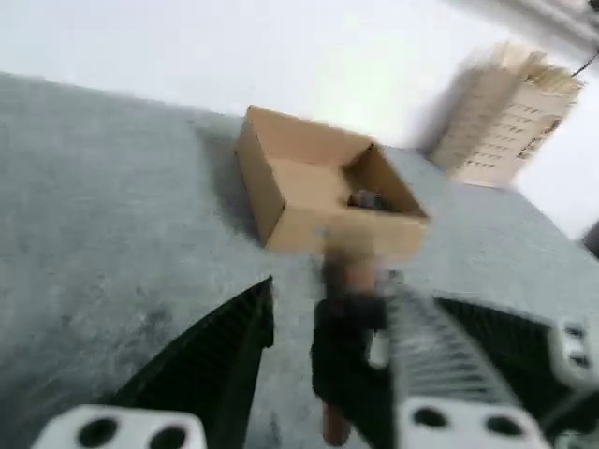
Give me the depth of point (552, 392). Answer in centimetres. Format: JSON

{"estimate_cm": 11.0}

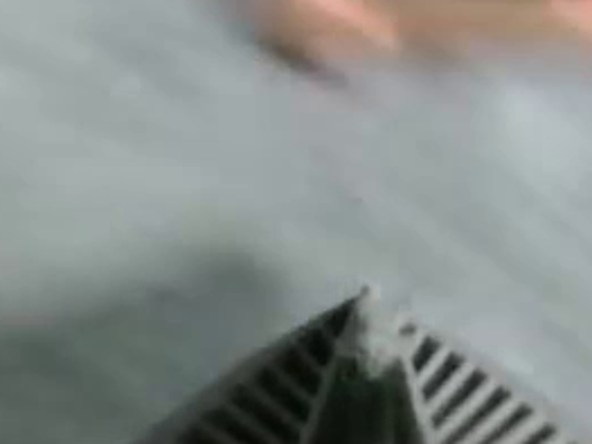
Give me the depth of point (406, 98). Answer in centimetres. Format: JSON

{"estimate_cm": 15.3}

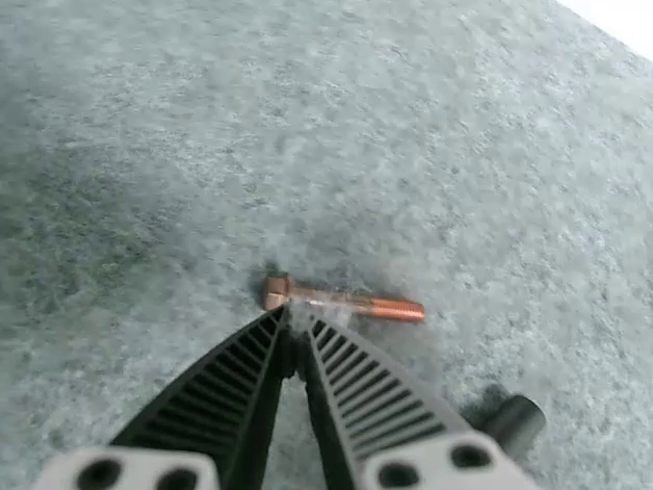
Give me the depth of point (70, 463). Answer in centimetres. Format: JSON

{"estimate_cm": 7.0}

